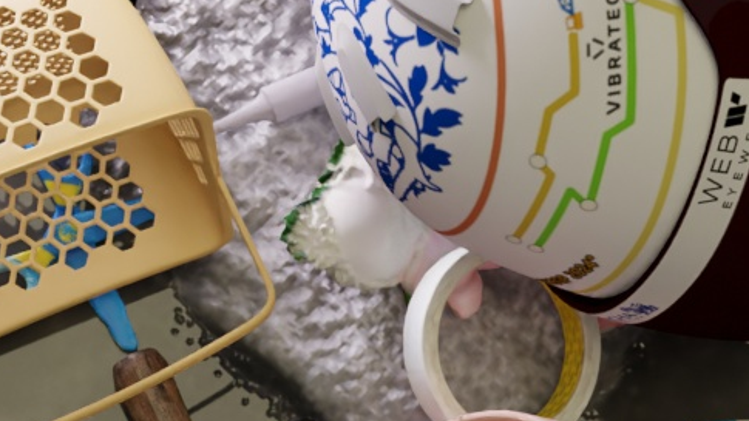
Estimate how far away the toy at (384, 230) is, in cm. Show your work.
Edges: (324, 171), (473, 316)
Actual size ~ 9.7 cm
Size in pixels = sqrt((473 - 324)**2 + (316 - 171)**2) = 208 px
Focal length ~ 1420 px
Distance from the camera = focal length * actual size / size in pixels = 1420 * 9.7 / 208 = 66.2 cm
